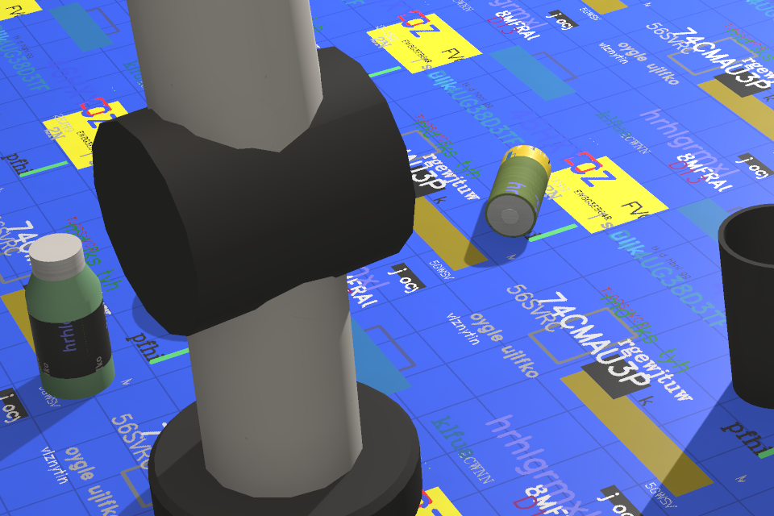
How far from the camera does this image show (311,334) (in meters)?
1.051

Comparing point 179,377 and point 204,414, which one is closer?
point 204,414

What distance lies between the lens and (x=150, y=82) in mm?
998

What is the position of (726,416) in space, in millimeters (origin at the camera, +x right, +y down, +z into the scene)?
(188, 87, 1186)

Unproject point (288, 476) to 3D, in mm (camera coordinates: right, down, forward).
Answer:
(-50, 111, 1089)

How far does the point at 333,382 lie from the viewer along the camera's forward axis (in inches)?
42.37

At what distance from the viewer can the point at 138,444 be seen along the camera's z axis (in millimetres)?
1200

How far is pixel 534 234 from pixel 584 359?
14.0 centimetres

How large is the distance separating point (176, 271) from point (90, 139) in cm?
51.8

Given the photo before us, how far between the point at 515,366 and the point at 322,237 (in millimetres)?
261

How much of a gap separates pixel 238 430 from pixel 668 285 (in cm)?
33.7

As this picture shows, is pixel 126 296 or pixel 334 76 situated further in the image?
pixel 126 296

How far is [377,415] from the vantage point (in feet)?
3.771

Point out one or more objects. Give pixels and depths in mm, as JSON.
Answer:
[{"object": "battery", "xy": [518, 191], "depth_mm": 1340}]

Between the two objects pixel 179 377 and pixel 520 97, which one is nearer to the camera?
pixel 179 377

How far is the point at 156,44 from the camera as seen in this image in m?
0.979

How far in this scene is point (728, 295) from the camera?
3.815 feet

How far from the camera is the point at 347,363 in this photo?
3.560 ft
